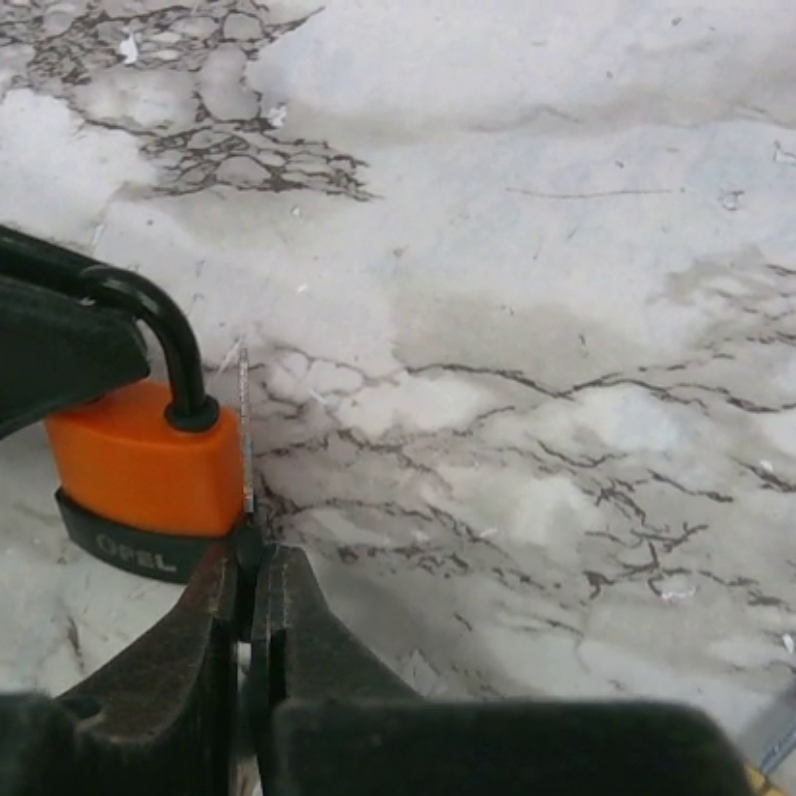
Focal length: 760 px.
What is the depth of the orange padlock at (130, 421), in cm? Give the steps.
Physical span ≈ 3.6 cm
Opposite edges: (70, 407), (241, 449)
Span in pixels = √((241 - 70)² + (449 - 407)²) = 176 px
Depth = focal length · physical span / span in pixels = 760 · 3.6 / 176 = 15.5 cm
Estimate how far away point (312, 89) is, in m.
0.199
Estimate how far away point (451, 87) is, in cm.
18.7
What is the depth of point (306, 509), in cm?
18.2
